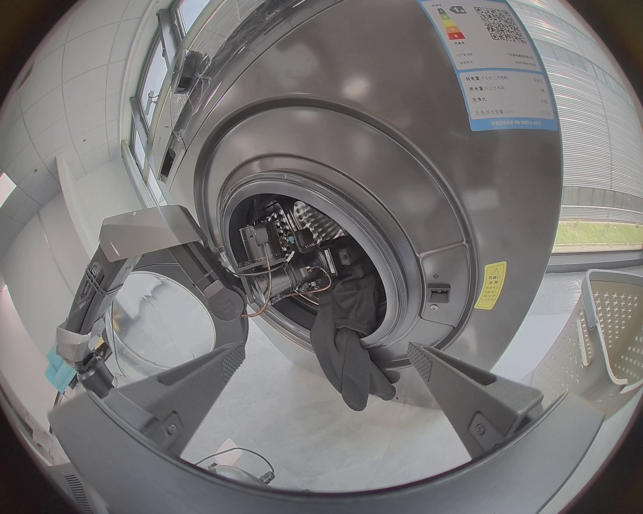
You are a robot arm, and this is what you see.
Of the spot at pixel 367,124 and the spot at pixel 443,276, nearest the camera position is the spot at pixel 367,124.
Seen from the camera, the spot at pixel 244,403 lies at a depth of 52 cm.
The distance between the lens and the spot at pixel 286,369 is 62 cm.
The 3D distance between the spot at pixel 188,120 and the spot at pixel 308,101 comes to 18 cm.
The depth of the spot at pixel 188,120 is 15 cm.
From the viewpoint of this photo, the spot at pixel 292,113 is 11 cm away.
The spot at pixel 308,101 is at a depth of 10 cm.
